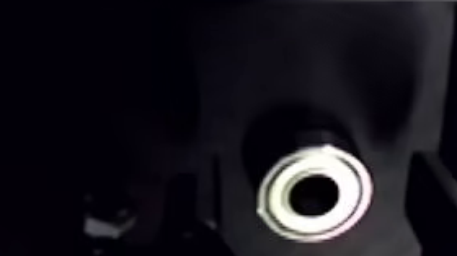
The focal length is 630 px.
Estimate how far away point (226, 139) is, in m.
0.182
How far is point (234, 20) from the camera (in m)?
0.165
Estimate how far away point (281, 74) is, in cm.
17.3
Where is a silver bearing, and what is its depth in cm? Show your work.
Location: (323, 168)
Opposite edges: (276, 233), (352, 157)
Size in the image = √((352 - 276)² + (233 - 157)²) = 107 px
True size ≈ 3.3 cm
Distance = focal length × true size / size in the image = 630 × 3.3 / 107 = 19.4 cm
